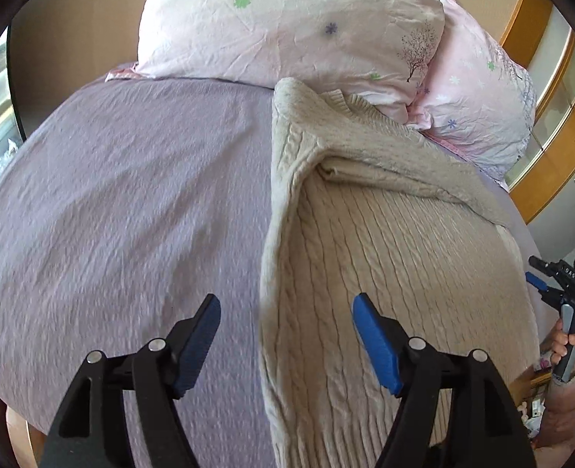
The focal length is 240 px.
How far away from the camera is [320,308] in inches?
5.50

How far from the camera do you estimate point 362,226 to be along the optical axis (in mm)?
192

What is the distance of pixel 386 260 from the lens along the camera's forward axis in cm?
17.9

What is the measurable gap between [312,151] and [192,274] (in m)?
0.139

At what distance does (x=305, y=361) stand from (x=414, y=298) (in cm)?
10.5

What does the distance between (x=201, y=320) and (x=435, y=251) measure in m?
0.222

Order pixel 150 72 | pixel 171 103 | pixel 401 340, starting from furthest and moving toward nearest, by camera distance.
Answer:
1. pixel 150 72
2. pixel 171 103
3. pixel 401 340

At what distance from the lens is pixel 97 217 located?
13.5 cm

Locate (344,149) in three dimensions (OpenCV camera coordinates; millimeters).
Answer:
(57, -86, 223)

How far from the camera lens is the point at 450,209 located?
27.0cm

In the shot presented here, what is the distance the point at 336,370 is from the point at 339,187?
15.8 cm

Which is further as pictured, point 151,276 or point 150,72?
point 150,72

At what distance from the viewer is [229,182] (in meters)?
0.189

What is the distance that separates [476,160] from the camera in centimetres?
47.1

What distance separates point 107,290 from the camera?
11.1 cm

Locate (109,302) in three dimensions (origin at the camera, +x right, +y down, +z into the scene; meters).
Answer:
(-0.107, 0.040, 0.108)

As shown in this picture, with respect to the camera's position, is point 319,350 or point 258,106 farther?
point 258,106

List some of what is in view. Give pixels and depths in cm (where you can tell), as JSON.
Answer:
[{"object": "beige cable-knit sweater", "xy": [385, 265]}, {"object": "lavender bedspread", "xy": [128, 203], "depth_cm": 15.1}]
